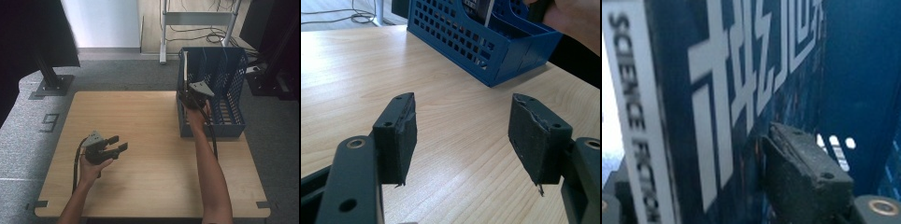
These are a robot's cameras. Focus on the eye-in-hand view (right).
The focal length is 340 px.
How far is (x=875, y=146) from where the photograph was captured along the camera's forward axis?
0.243 m

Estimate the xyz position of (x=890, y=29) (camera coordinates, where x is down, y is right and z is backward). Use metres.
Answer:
(-0.047, 0.078, -0.214)

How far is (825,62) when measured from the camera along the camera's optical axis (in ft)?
0.758

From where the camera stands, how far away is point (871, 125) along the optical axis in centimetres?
23.8

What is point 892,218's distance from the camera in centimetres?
7.1

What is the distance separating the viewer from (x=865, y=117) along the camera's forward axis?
23.7 centimetres

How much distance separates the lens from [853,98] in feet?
0.771

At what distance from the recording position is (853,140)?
0.807 ft

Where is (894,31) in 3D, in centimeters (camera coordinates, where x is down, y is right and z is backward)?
(-4.5, 7.9, -21.4)

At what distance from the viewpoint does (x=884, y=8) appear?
0.692 ft

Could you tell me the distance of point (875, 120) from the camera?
23.7 centimetres
